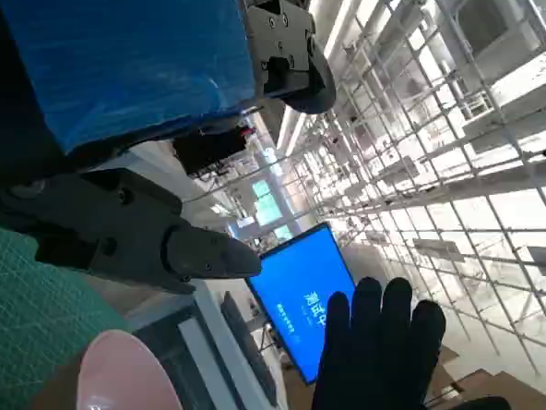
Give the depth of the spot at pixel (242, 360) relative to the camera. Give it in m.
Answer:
about 1.048 m
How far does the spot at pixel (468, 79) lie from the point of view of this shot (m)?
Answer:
about 3.298 m
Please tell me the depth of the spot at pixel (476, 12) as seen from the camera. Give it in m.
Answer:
about 2.890 m
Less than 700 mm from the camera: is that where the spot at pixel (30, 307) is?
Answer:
yes
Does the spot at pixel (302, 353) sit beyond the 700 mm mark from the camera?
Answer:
yes
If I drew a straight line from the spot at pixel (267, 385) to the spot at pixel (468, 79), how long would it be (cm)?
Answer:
about 325.8 cm
